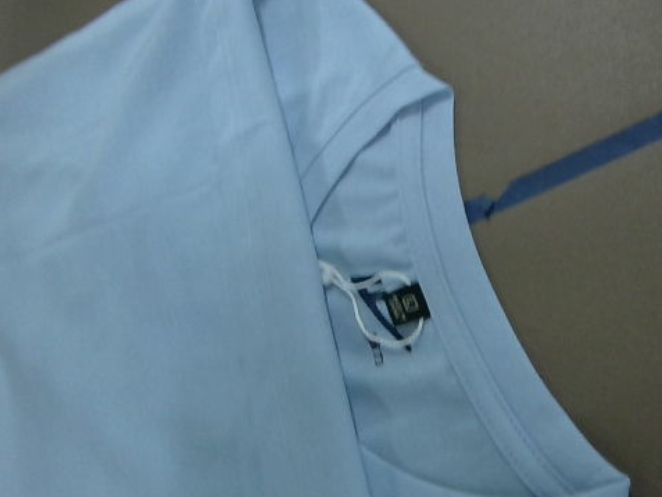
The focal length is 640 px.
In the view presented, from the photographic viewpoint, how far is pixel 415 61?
0.904 ft

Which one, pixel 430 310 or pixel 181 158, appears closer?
pixel 430 310

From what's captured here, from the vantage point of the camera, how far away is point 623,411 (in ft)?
0.673

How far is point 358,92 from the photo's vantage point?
0.935 feet

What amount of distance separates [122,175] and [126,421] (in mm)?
123

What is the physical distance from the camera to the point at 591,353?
0.704ft

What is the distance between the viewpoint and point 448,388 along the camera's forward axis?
0.759 ft

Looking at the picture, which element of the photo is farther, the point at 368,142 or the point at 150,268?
the point at 150,268

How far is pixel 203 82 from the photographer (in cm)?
33.1

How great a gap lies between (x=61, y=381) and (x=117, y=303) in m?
0.043

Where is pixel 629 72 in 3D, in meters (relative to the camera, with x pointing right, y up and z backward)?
(0.114, 0.067, -0.235)

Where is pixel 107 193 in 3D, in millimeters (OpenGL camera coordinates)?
(-114, 28, -337)

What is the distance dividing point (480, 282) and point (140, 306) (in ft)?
0.521

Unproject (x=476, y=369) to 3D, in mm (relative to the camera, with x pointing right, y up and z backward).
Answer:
(52, -43, -228)

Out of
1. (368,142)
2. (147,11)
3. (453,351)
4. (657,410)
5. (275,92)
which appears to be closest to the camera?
(657,410)

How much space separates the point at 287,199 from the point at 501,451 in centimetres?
13.7

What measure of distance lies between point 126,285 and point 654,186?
23.3cm

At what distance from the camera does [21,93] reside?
395 mm

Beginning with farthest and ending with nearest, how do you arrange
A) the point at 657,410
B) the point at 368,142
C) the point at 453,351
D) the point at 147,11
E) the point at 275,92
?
the point at 147,11 → the point at 275,92 → the point at 368,142 → the point at 453,351 → the point at 657,410

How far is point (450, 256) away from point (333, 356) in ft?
0.198

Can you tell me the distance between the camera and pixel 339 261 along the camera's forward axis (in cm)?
26.6

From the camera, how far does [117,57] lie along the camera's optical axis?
36.7 cm

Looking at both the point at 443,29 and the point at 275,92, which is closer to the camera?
the point at 443,29
